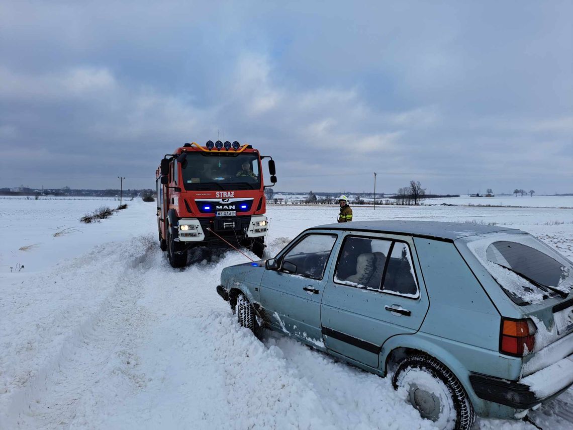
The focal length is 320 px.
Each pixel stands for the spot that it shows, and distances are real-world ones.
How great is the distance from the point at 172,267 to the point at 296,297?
19.8 ft

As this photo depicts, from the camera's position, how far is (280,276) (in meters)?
3.88

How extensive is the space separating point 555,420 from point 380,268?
5.97ft

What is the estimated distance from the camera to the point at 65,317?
15.9 ft

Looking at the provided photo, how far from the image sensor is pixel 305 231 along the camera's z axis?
13.4ft

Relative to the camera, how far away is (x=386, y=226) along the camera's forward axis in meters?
3.29

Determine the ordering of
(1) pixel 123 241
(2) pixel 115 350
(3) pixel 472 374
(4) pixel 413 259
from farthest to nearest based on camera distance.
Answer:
(1) pixel 123 241 → (2) pixel 115 350 → (4) pixel 413 259 → (3) pixel 472 374

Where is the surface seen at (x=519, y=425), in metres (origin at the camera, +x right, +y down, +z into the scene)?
(1.85, 1.67, 2.54)

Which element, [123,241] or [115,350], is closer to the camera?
[115,350]

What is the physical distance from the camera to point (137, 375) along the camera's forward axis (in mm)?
3510

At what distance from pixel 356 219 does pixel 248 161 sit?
22740 mm

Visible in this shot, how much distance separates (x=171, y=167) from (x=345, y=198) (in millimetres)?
5006

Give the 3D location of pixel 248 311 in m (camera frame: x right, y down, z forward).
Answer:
(-0.52, 1.30, 4.34)

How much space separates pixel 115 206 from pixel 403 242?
68003 mm

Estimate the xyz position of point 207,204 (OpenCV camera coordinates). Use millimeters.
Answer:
(-1964, -264, 8023)

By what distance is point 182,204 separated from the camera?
781 centimetres

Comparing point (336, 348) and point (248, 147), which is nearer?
point (336, 348)

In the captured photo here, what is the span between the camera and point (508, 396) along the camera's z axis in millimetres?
2143

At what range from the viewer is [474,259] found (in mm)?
2447

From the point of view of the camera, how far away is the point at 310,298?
342 cm

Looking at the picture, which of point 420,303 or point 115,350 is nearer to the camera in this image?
point 420,303

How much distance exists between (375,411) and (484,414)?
81cm

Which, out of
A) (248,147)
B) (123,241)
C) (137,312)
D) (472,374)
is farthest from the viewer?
(123,241)
